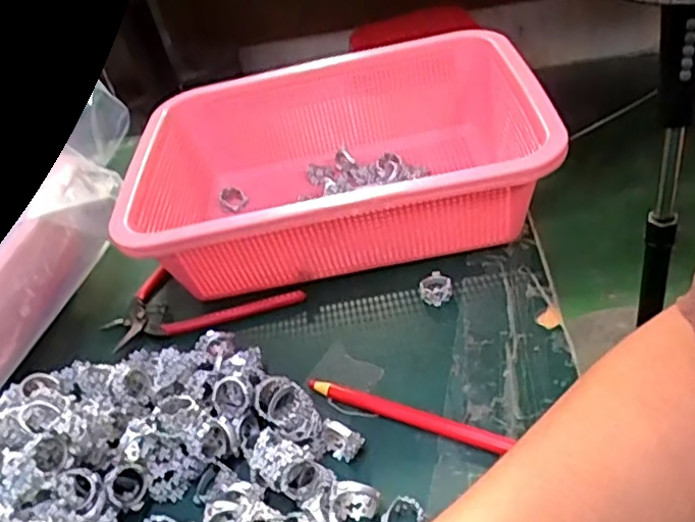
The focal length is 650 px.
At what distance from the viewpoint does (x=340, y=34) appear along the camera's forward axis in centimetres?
176.1

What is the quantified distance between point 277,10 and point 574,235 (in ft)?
3.198

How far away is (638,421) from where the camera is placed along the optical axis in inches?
10.75

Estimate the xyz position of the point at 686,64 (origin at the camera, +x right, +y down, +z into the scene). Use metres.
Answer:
(0.389, -0.225, 0.746)

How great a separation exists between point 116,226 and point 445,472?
0.254 meters

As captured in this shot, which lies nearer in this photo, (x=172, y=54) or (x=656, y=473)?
(x=656, y=473)

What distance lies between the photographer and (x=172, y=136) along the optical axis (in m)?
0.536

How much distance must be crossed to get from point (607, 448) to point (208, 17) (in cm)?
188.6

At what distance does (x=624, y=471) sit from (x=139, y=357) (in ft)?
0.903

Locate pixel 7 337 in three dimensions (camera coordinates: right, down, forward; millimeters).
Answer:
(-213, 48, 407)

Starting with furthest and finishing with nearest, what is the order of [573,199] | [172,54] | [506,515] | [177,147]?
[172,54]
[573,199]
[177,147]
[506,515]

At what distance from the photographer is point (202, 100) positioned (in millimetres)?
554

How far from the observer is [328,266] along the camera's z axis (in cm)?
45.6

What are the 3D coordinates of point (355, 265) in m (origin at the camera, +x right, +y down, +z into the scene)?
(0.005, 0.003, 0.457)

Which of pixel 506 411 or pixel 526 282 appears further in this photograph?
pixel 526 282

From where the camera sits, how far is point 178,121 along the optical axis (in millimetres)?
543

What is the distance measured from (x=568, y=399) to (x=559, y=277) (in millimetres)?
1174

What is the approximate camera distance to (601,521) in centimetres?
24.7

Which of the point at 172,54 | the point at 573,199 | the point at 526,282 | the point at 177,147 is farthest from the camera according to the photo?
the point at 172,54

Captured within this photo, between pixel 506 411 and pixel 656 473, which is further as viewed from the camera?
pixel 506 411

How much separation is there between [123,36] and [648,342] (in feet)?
5.837

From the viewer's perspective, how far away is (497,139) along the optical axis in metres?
0.494

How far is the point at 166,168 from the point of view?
513 mm
